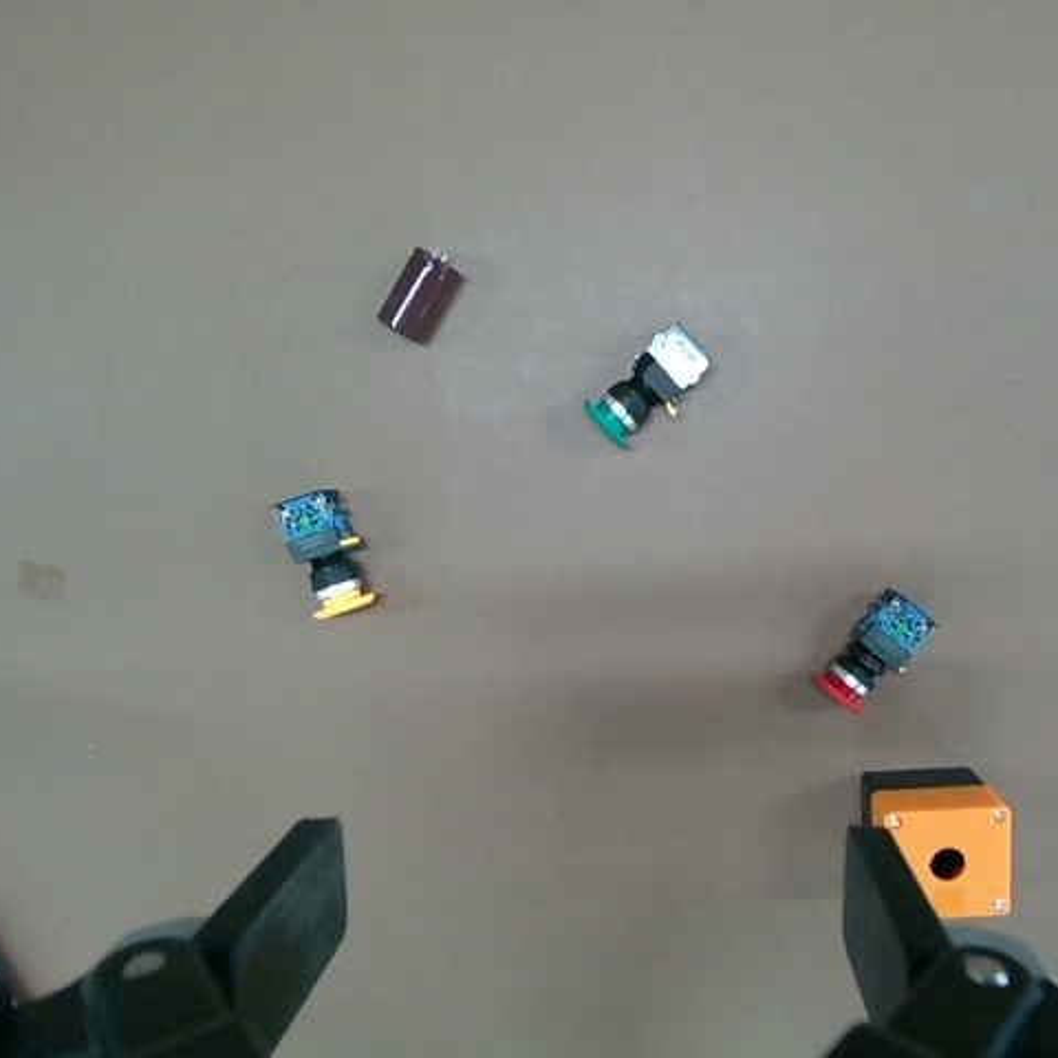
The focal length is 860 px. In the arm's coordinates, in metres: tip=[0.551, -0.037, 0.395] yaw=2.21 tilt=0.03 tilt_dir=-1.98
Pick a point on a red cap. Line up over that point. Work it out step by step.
Red cap: pixel (832, 684)
Where the gripper would land: (645, 569)
Error right in the image ≈ 0.119 m
Error up in the image ≈ -0.073 m
Image right, in the arm's axes = (cos(yaw), sin(yaw)) = (cos(2.21), sin(2.21)) = (-0.597, 0.803)
Image up, in the arm's axes = (-sin(yaw), cos(yaw)) = (-0.803, -0.597)
Move = error right · image right + error up · image up = 0.119 · (-0.597, 0.803) + (-0.073) · (-0.803, -0.597) = (-0.012, 0.139) m
New position = tip + move = (0.551, -0.037) + (-0.012, 0.139) = (0.539, 0.102) m
Length of the move = √((-0.012)² + 0.139²) = 0.140 m
Lined up already (within 0.02 m)? 0.140 ≥ 0.02, so no
